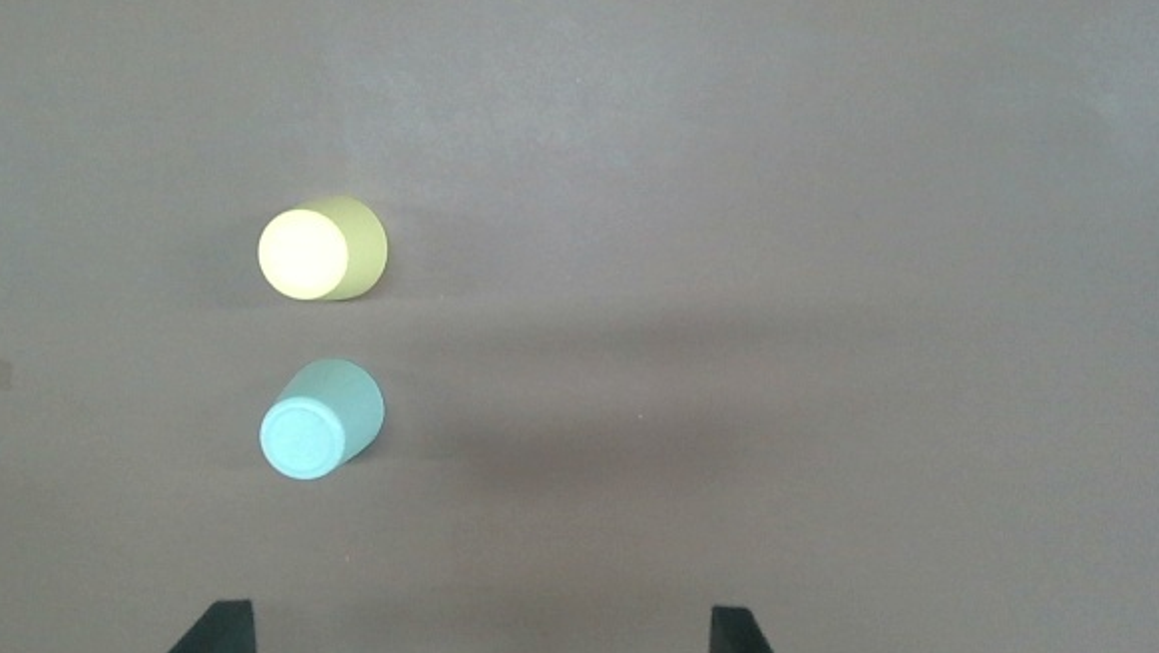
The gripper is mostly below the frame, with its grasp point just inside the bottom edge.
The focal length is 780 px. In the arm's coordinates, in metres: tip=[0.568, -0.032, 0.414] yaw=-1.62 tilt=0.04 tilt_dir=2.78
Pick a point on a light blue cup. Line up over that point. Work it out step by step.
Light blue cup: pixel (326, 418)
Where the gripper would land: (528, 338)
Gap right in the image ≈ -0.128 m
Gap up in the image ≈ -0.038 m
Image right, in the arm's axes = (cos(yaw), sin(yaw)) = (cos(-1.62), sin(-1.62)) = (-0.049, -0.999)
Image up, in the arm's axes = (-sin(yaw), cos(yaw)) = (0.999, -0.049)
Move = gap right × image right + gap up × image up = -0.128 × (-0.049, -0.999) + (-0.038) × (0.999, -0.049) = (-0.032, 0.130) m
Target = tip + move = (0.568, -0.032) + (-0.032, 0.130) = (0.536, 0.098) m
Length of the move = √((-0.032)² + 0.130²) = 0.134 m
Lined up to begin with (within 0.02 m)? 0.134 ≥ 0.02, so no
